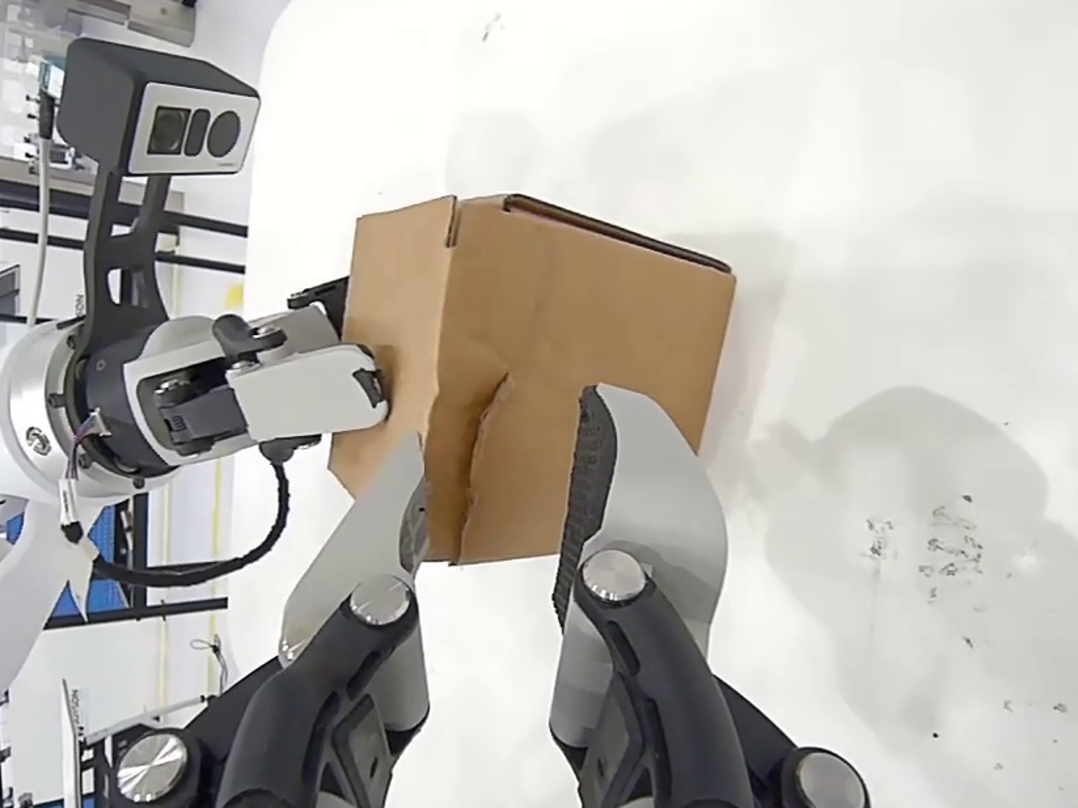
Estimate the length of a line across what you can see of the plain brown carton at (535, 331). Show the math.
Real span: about 8.6 cm
Edges: (507, 558), (551, 205)
Span in pixels = sqrt((551 - 507)^2 + (558 - 205)^2) = 356 px
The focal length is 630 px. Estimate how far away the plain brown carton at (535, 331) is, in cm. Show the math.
Distance = focal length * real span / span in pixels = 630 * 8.6 / 356 = 15.2 cm
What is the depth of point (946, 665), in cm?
13.0
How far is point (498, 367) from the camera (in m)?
0.146
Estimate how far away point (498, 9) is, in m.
0.271
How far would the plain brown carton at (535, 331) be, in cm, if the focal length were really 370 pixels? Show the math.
Distance = focal length * real span / span in pixels = 370 * 8.6 / 356 = 8.9 cm
